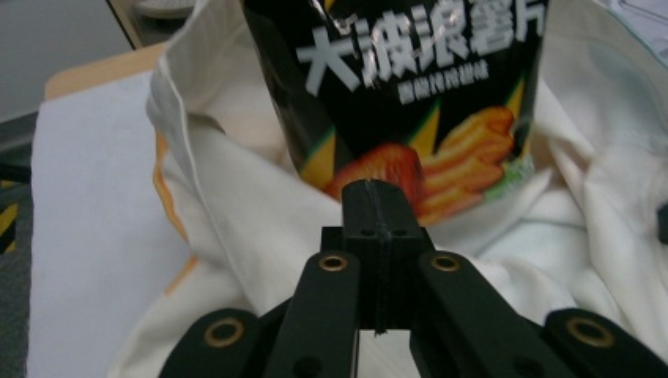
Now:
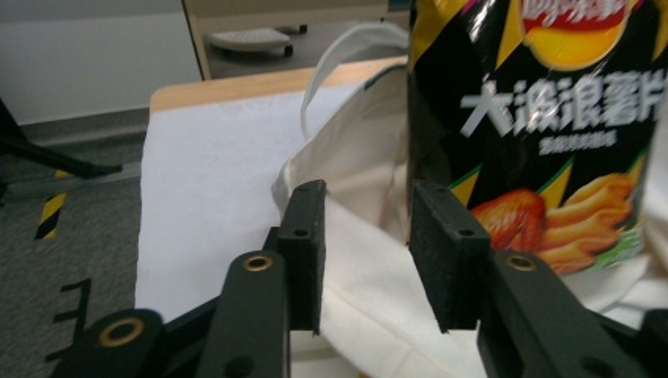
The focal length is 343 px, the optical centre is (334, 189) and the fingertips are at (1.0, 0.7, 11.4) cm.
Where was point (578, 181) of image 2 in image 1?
[450, 123]
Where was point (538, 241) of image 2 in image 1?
[416, 193]
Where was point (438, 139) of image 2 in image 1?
[290, 100]
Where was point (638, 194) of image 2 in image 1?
[525, 119]
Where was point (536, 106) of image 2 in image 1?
[387, 47]
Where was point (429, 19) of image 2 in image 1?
out of view
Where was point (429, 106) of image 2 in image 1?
[271, 63]
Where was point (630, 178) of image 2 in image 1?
[510, 109]
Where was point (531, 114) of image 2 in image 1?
[383, 58]
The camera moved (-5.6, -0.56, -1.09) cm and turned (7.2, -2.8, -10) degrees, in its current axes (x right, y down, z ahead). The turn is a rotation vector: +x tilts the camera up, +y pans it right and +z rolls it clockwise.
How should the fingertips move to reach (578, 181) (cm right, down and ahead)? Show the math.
In image 1: (450, 123)
Lens distortion: small
Without the rotation = (450, 123) rotated by (-7.2, 2.8, 10) degrees = (473, 188)
Disparity in x = 473 - 578 = -105 px
Pixels from centre = 473 - 334 = 139 px
Depth = (focal length · move right - pixels from centre · move ahead) / disparity = (343 · (-5.6) - 139 · (-1.09)) / (-105) = (-1920.8 - (-151.51)) / (-105) = -1769.29 / (-105) = 16.9 cm
Right of the camera ≈ 12.2 cm
Down from the camera ≈ -0.4 cm
From the fingertips = (right, down, depth) - fingertips = (12.2, -0.4, 16.9) - (1.0, 0.7, 11.4) = (11.2, -1.1, 5.5) cm
Is that point where the fingertips would close? no
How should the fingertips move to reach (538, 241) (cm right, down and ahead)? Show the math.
In image 1: (416, 193)
Lens distortion: small
Without the rotation = (416, 193) rotated by (-7.2, 2.8, 10) degrees = (429, 253)
Disparity in x = 429 - 538 = -109 px
Pixels from centre = 429 - 334 = 95 px
Depth = (focal length · move right - pixels from centre · move ahead) / disparity = (343 · (-5.6) - 95 · (-1.09)) / (-109) = (-1920.8 - (-103.55)) / (-109) = -1817.25 / (-109) = 16.7 cm
Right of the camera = (x - centre x) · depth / focal length = (538 - 334) · 16.7 / 343 = 9.9 cm
Down from the camera = (y - centre y) · depth / focal length = (241 - 189) · 16.7 / 343 = 2.5 cm
From the fingertips = (right, down, depth) - fingertips = (9.9, 2.5, 16.7) - (1.0, 0.7, 11.4) = (8.9, 1.8, 5.3) cm
Is that point where the fingertips would close? no
